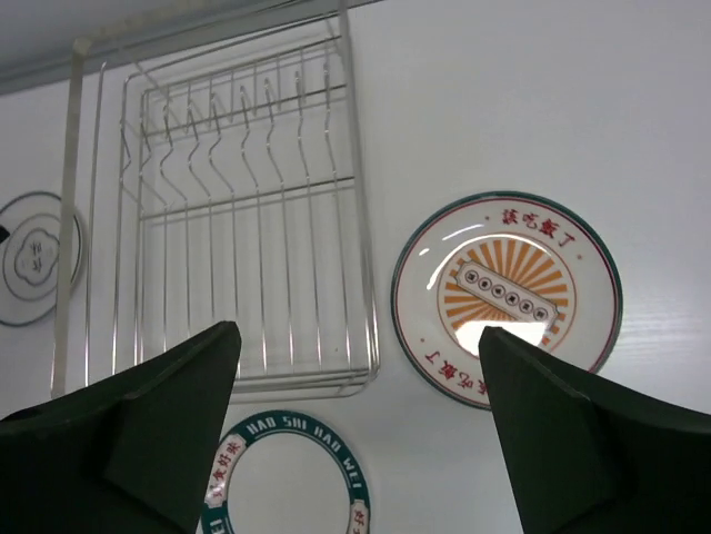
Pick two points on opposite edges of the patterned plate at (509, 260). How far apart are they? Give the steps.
Real span ≈ 20.6 cm
Edges: (396, 330), (611, 257)
Span in pixels = √((611 - 396)² + (330 - 257)²) = 227 px
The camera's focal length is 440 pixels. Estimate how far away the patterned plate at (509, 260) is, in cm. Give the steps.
Distance = focal length × real span / span in pixels = 440 × 20.6 / 227 = 39.9 cm
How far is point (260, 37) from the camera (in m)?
0.53
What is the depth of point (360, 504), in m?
0.41
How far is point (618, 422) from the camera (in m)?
0.07
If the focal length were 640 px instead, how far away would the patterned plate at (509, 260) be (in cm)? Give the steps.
Distance = focal length × real span / span in pixels = 640 × 20.6 / 227 = 58.1 cm
